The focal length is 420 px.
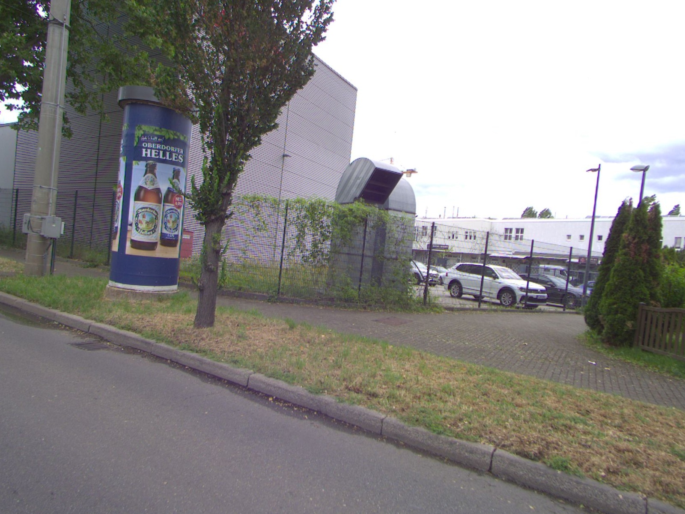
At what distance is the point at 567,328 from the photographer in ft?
42.2

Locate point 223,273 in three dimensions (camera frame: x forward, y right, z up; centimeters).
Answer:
(670, -190, -25)

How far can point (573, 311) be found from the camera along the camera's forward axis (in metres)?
18.5

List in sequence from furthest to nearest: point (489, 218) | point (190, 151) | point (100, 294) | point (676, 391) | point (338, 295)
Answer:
point (489, 218) → point (338, 295) → point (190, 151) → point (100, 294) → point (676, 391)

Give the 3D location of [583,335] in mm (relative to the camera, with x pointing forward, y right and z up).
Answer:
(11497, 6541, -2044)

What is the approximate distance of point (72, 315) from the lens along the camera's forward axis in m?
7.22

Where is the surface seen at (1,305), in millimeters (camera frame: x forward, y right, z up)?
(8430, -6882, -938)

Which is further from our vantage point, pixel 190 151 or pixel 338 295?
pixel 338 295

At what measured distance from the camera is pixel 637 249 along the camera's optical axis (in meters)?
9.67

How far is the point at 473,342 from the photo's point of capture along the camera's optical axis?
8.93m

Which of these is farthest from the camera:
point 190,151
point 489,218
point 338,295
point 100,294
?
point 489,218

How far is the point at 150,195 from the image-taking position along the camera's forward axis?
852 cm

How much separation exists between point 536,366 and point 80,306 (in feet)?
27.0

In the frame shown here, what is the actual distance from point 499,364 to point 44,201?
11.0 meters

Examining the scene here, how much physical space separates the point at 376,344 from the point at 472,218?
252 feet

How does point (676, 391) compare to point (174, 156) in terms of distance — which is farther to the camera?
point (174, 156)

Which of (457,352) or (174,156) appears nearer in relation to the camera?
(457,352)

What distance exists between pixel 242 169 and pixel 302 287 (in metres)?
5.98

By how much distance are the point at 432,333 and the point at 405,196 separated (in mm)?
5902

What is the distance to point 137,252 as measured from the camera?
850cm

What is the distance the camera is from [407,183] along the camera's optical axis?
14.5 meters

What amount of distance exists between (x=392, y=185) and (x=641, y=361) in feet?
24.5

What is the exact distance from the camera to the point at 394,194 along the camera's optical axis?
13.9 meters
